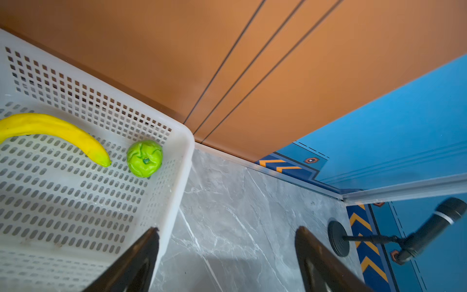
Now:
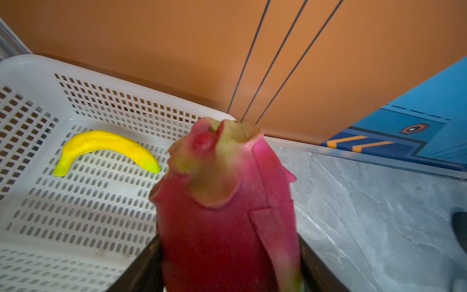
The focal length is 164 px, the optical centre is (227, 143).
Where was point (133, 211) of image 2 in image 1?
[73, 201]
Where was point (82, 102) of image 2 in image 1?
[31, 82]
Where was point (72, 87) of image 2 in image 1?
[24, 65]
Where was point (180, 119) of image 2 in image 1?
[140, 121]
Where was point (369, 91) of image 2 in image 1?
[285, 130]
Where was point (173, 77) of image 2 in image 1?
[140, 83]
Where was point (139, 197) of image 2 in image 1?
[81, 188]
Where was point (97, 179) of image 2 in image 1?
[32, 164]
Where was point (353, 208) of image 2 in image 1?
[270, 214]
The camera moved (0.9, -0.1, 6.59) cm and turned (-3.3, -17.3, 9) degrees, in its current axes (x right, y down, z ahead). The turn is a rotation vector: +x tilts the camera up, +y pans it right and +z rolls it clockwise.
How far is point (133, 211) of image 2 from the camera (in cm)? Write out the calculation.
Match in image 1: (73, 201)
Lens distortion: small
Corrected for the turn = (73, 201) rotated by (3.3, 17.3, -9) degrees = (156, 196)
Parallax in x = 156 − 133 = 23 px
Pixels from centre = 156 − 227 = -71 px
Depth = (focal length × move right − pixels from centre × move ahead) ÷ parallax = (164 × 0.9 − (-71) × 6.59) ÷ 23 = (147.6 − (-467.89)) ÷ 23 = 615.49 ÷ 23 = 26.8 cm
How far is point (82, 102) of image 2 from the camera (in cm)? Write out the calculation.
Match in image 1: (31, 82)
Lens distortion: small
Corrected for the turn = (31, 82) rotated by (3.3, 17.3, -9) degrees = (114, 109)
Parallax in x = 114 − 82 = 32 px
Pixels from centre = 114 − 227 = -113 px
Depth = (focal length × move right − pixels from centre × move ahead) ÷ parallax = (164 × 0.9 − (-113) × 6.59) ÷ 32 = (147.6 − (-744.67)) ÷ 32 = 892.27 ÷ 32 = 27.9 cm
